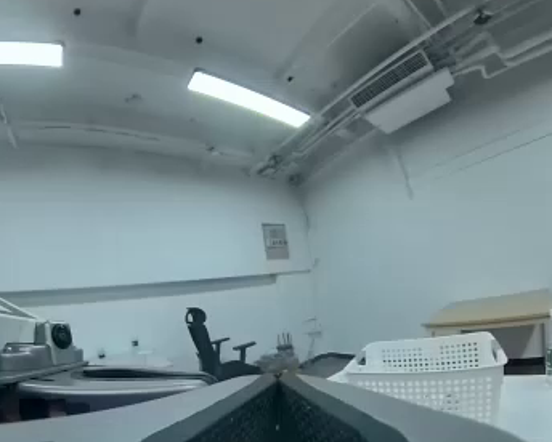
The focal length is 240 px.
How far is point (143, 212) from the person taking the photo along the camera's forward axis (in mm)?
2670

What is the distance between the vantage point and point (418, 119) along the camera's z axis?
2.736 metres

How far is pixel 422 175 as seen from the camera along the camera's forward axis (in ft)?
8.739

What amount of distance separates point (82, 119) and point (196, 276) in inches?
87.48

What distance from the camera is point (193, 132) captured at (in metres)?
2.922

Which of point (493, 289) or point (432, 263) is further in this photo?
point (432, 263)

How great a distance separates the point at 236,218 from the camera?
3377 mm

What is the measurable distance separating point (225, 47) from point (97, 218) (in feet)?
7.250

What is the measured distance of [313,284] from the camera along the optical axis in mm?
3870

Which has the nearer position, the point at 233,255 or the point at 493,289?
the point at 493,289

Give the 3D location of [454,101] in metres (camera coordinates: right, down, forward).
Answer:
(2.053, -1.454, 2.372)

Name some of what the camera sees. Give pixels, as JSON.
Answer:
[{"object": "basket", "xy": [437, 369]}]

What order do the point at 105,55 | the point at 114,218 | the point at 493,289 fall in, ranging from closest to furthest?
the point at 105,55 → the point at 493,289 → the point at 114,218

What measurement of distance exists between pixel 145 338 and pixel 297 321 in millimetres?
2162

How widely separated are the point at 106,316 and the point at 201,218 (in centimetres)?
161.0

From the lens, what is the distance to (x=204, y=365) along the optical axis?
79.78 inches

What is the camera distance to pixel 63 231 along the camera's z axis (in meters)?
2.095

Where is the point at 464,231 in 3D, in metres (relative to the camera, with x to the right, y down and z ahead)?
(2.017, 0.056, 2.232)
